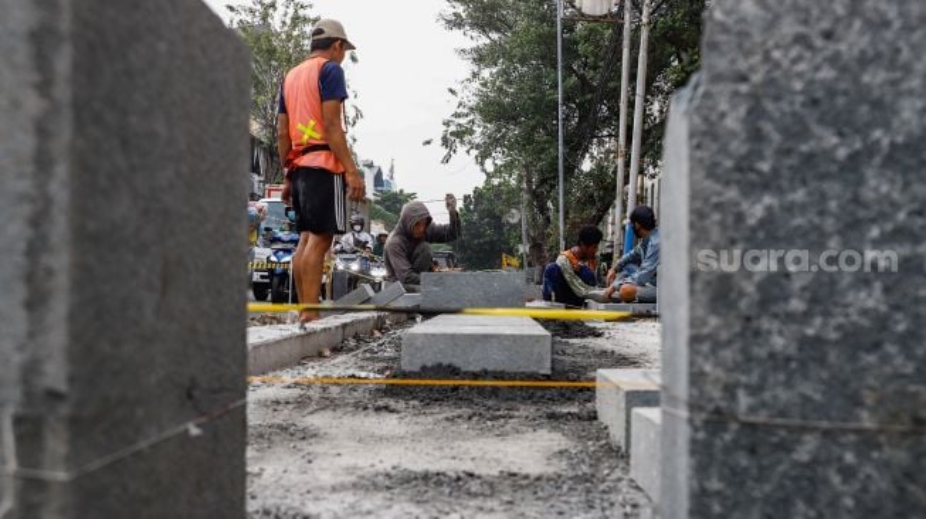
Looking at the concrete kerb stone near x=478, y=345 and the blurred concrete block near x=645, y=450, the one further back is the concrete kerb stone.
